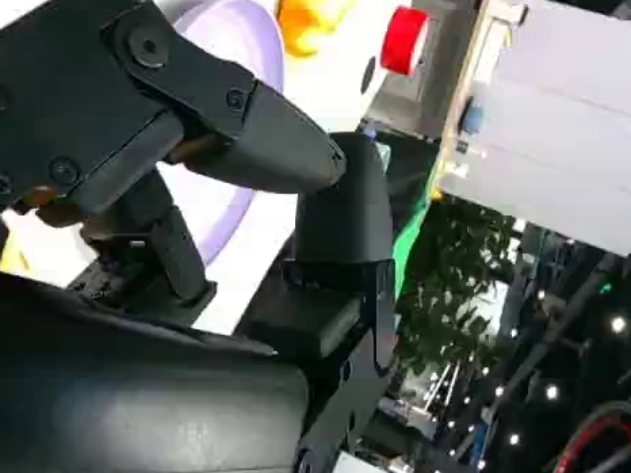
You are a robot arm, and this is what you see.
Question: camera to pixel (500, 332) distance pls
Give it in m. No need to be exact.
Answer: 4.6

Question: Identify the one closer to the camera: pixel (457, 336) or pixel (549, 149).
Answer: pixel (549, 149)

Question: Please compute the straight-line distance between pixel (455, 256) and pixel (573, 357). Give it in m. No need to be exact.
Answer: 1.4

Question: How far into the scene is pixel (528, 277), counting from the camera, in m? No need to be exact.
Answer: 4.5

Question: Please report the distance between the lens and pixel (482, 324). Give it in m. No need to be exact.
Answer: 4.3

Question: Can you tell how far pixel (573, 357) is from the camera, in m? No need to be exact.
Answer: 4.4

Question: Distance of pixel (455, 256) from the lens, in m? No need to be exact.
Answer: 4.2

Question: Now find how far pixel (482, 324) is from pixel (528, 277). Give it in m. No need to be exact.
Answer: 0.6

